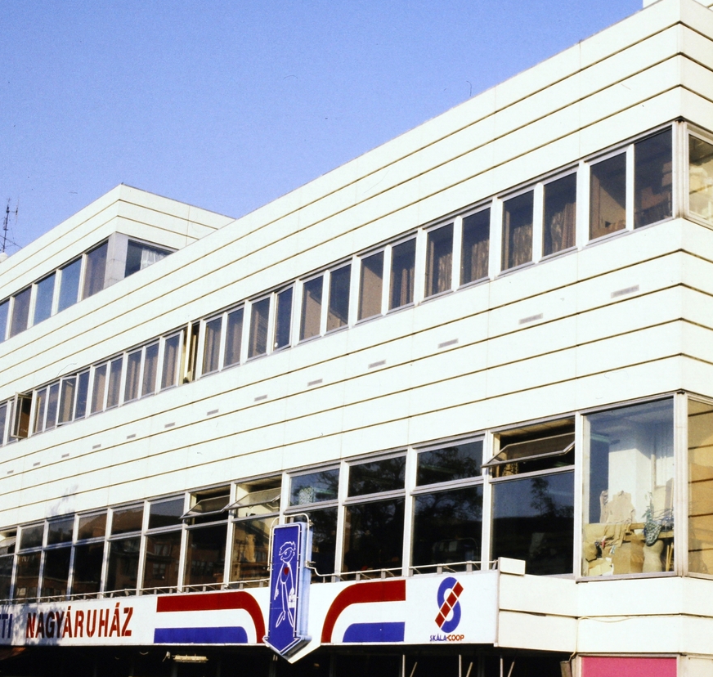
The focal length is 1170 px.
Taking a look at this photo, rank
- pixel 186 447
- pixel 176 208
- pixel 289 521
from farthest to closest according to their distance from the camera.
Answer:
pixel 176 208
pixel 186 447
pixel 289 521

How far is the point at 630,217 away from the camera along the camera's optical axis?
1949 cm

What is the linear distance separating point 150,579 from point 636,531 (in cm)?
1668

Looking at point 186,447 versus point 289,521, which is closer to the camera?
point 289,521

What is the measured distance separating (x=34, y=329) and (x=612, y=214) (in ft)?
88.5

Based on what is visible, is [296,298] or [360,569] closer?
[360,569]

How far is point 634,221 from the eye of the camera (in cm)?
1939

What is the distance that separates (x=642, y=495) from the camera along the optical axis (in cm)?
1828

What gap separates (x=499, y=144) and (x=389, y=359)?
16.4 ft

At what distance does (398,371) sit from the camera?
24.0 metres

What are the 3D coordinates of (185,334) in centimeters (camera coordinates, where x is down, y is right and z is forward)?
(-8, -466, 3249)

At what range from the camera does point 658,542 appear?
17756 millimetres

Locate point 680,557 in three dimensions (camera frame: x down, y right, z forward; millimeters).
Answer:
(3296, 4884, 17233)

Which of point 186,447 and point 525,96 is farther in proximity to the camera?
point 186,447

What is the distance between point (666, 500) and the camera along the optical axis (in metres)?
17.9

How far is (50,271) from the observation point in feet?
141

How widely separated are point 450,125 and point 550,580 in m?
9.96

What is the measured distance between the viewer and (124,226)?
130ft

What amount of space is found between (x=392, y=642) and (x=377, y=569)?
12.6 feet

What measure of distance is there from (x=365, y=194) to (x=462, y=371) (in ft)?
18.9

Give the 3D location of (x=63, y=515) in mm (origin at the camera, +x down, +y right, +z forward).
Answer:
(5473, -9004, 36585)

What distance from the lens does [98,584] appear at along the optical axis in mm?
33696

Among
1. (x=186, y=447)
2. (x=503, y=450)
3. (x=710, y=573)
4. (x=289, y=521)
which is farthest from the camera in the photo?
(x=186, y=447)
